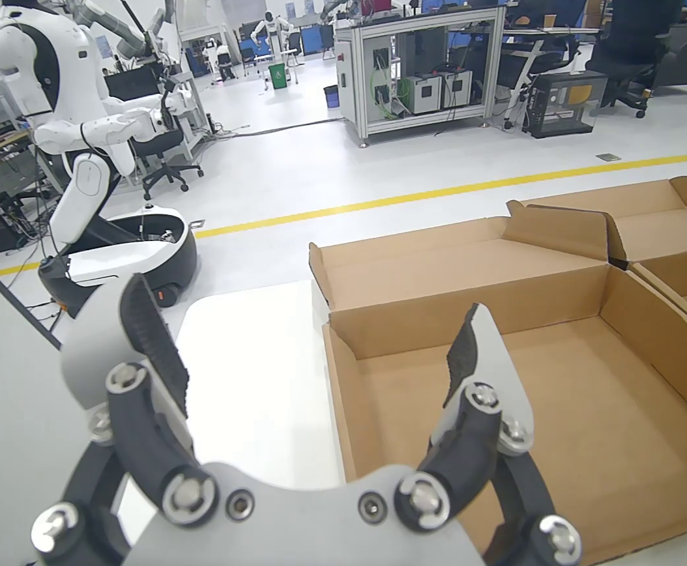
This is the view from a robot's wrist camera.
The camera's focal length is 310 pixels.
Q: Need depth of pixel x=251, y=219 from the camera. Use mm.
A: About 2089 millimeters.
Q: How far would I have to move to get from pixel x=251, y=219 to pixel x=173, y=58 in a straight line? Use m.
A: About 2.990 meters.
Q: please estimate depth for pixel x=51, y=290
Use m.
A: About 1.266 meters.
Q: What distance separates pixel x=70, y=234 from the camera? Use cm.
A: About 125.1 centimeters.
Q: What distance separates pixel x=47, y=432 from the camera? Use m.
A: About 0.410 meters.
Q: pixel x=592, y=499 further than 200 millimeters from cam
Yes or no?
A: Yes.
